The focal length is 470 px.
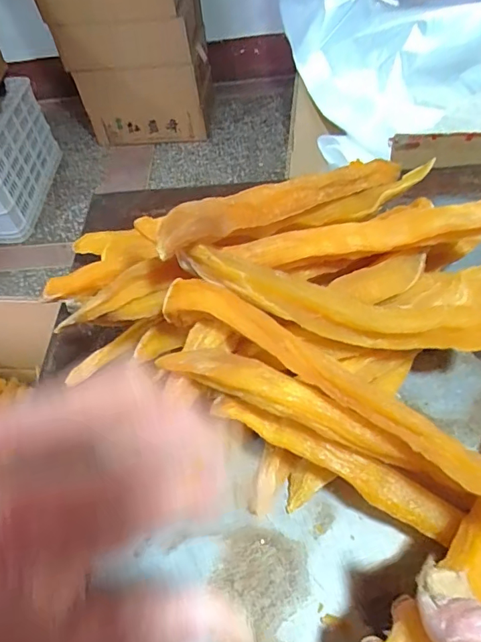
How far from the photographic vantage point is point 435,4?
0.530 metres

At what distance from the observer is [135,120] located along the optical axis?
176.9 centimetres

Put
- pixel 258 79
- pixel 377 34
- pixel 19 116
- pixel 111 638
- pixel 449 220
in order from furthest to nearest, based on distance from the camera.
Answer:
pixel 258 79 > pixel 19 116 > pixel 377 34 > pixel 449 220 > pixel 111 638

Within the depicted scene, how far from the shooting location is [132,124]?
179.0 centimetres

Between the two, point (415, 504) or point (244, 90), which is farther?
point (244, 90)

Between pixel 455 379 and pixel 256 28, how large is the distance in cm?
238.4

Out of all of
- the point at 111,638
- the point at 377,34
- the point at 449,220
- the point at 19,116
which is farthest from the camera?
the point at 19,116

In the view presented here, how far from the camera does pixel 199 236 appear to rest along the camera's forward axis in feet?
0.689

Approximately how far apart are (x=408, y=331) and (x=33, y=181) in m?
1.714

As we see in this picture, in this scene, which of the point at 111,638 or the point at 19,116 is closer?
the point at 111,638

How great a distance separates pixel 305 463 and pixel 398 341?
0.075m

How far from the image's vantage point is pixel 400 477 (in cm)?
20.9

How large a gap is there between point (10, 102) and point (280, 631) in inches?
70.60

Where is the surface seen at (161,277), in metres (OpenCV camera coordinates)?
(-0.041, -0.023, 0.246)

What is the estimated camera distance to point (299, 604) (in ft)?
0.678

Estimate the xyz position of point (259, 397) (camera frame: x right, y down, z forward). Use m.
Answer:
(0.008, 0.033, 0.205)

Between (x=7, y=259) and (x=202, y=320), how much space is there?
1.632 m

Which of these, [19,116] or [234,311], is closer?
[234,311]

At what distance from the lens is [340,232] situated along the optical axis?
0.224 metres

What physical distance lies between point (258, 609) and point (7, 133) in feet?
5.455

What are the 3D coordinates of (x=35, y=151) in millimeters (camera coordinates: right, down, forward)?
(-727, -601, 1667)

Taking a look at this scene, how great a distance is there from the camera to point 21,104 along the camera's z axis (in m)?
1.621

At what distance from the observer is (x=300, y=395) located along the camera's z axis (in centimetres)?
20.7
